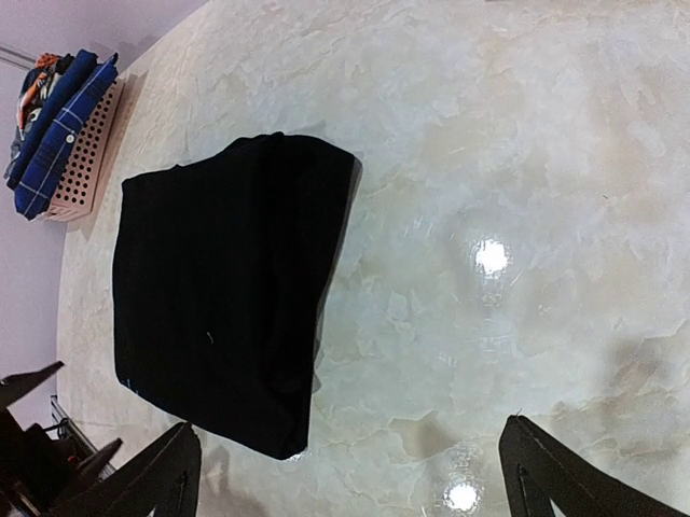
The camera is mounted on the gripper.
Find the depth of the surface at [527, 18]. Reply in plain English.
The surface at [527, 18] appears at a camera distance of 19.1 cm.
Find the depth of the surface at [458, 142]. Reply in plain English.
The surface at [458, 142] appears at a camera distance of 20.9 cm.
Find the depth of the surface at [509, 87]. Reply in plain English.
The surface at [509, 87] appears at a camera distance of 19.5 cm.
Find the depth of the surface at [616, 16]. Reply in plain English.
The surface at [616, 16] appears at a camera distance of 15.7 cm.
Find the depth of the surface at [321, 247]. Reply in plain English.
The surface at [321, 247] appears at a camera distance of 23.9 cm.
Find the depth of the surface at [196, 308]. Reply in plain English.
The surface at [196, 308] appears at a camera distance of 25.1 cm.
